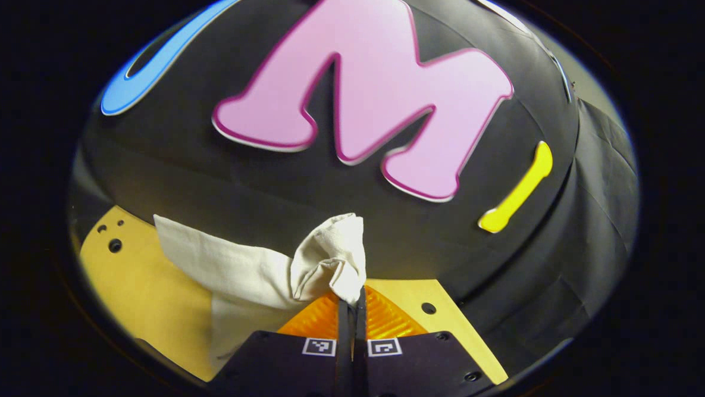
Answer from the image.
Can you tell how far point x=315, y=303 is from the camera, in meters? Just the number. 0.106
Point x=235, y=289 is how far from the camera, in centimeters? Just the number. 14.9
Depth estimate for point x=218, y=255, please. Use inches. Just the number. 6.0
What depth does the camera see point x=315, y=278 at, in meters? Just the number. 0.130
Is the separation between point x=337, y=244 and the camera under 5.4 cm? No.
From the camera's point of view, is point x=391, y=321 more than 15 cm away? No.
